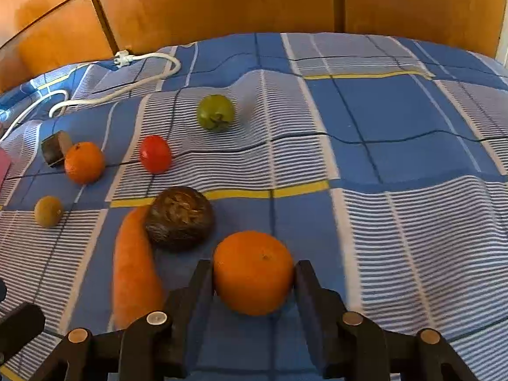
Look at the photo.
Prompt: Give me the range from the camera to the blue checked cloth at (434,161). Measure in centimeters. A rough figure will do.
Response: 17 centimeters

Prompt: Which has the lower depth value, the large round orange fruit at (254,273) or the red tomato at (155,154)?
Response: the large round orange fruit

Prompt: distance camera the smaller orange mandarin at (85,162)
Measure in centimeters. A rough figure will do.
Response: 19 centimeters

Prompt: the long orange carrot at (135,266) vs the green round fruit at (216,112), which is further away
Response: the green round fruit

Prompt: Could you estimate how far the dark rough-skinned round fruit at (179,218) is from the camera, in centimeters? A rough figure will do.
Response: 15 centimeters

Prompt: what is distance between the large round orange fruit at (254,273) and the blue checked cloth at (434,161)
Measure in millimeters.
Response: 162 millimeters

